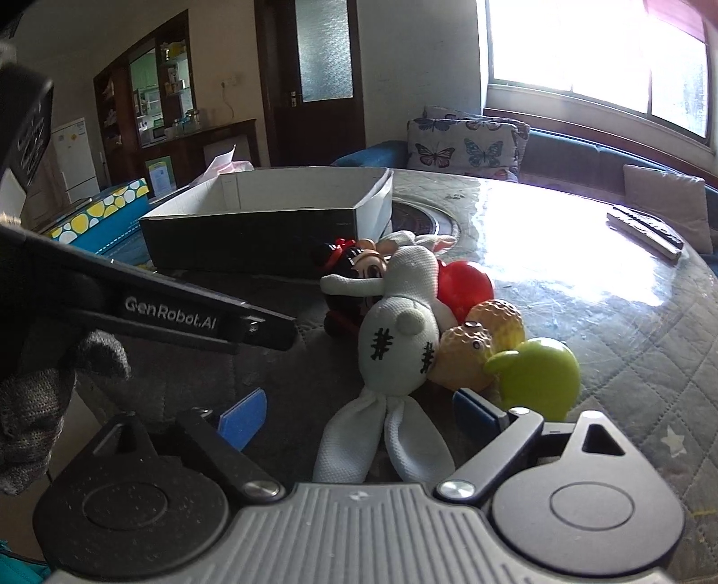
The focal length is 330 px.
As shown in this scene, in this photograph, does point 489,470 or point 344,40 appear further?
point 344,40

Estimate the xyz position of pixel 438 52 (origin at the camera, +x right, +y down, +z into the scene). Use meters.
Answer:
(0.470, -1.524, 1.484)

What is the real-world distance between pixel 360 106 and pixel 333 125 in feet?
1.211

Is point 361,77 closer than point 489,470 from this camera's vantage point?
No

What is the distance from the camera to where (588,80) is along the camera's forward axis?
5.179 feet

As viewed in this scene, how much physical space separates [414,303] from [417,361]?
0.107ft

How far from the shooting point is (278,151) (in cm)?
230.9

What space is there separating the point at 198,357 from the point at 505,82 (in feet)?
8.786

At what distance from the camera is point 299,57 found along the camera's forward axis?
1.998m

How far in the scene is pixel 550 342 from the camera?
0.160 m

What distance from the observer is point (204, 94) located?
7.110 feet

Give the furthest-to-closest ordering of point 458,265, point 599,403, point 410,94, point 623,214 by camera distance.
point 410,94 → point 623,214 → point 458,265 → point 599,403

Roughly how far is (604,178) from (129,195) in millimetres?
2029

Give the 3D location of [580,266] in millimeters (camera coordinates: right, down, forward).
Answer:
(248, -51, 311)

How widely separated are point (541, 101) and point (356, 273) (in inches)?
99.29

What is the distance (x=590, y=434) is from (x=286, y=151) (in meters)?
2.753

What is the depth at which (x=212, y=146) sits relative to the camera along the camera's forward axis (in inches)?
92.51

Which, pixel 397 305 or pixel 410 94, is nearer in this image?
pixel 397 305

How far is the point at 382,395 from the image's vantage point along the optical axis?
176 mm

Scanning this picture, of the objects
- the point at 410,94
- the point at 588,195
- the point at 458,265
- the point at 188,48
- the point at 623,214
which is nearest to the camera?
the point at 458,265

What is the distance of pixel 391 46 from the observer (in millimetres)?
1551

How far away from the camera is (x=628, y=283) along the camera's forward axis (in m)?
0.280

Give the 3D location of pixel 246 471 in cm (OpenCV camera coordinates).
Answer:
(-2.4, 3.4, 6.3)
